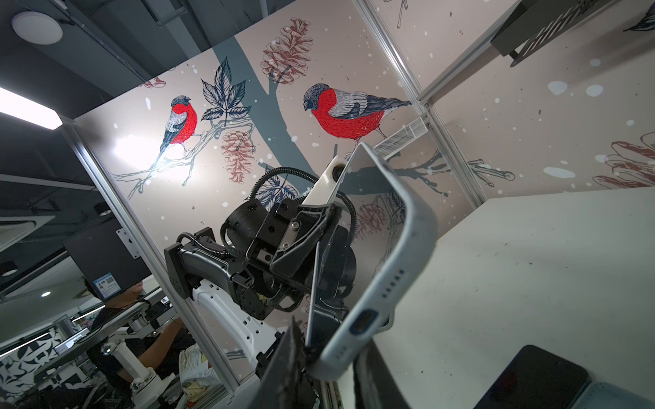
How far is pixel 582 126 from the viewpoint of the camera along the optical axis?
50.5 cm

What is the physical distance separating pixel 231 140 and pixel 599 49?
0.898 metres

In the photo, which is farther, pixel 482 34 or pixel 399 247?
pixel 482 34

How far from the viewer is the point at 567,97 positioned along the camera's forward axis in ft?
1.648

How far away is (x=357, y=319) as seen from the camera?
7.0 centimetres

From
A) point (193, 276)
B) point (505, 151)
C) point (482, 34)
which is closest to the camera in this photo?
point (193, 276)

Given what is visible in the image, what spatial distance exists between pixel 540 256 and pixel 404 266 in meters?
0.570

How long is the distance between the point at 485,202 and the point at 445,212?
12.8cm

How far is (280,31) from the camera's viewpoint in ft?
2.661

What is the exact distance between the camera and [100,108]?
2.337 ft

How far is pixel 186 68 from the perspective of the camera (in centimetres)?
76.2

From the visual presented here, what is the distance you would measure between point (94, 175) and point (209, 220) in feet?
1.099

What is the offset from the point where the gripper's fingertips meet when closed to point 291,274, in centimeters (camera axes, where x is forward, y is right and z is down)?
(10.8, -3.0, 1.0)

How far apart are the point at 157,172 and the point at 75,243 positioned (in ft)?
1.106

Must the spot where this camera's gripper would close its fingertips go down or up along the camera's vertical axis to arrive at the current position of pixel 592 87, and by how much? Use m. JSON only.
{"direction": "up", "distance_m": 0.263}

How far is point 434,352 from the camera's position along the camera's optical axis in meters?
0.409

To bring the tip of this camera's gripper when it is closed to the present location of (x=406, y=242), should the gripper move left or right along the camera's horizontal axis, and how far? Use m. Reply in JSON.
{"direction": "right", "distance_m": 0.022}

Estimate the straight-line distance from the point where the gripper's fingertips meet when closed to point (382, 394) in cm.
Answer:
3.8

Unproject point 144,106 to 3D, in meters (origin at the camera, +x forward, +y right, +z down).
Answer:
(0.736, -0.581, -0.282)

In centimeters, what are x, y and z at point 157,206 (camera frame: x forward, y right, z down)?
(72.4, -53.3, 1.7)

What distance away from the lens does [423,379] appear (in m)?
0.380

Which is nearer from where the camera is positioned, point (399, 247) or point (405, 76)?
point (399, 247)

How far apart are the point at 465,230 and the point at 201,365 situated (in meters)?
0.952

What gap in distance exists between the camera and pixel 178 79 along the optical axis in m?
0.756

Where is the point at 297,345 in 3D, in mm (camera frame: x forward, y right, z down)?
(82, -10, 48)

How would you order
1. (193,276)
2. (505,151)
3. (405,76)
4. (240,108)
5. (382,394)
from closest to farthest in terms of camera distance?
(382,394) < (193,276) < (505,151) < (240,108) < (405,76)

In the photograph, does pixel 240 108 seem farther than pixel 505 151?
Yes
